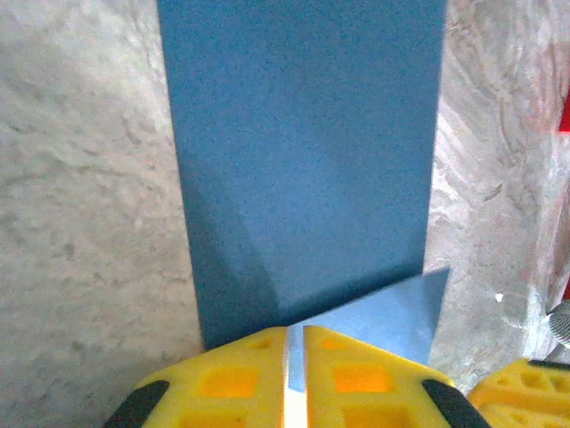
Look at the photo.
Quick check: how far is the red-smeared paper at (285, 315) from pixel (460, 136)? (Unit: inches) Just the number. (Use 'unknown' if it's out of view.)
unknown
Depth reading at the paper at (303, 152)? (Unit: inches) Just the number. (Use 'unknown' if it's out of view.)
3.5
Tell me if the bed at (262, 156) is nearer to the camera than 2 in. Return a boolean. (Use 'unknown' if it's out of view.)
unknown
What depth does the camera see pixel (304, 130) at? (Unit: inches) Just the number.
3.5
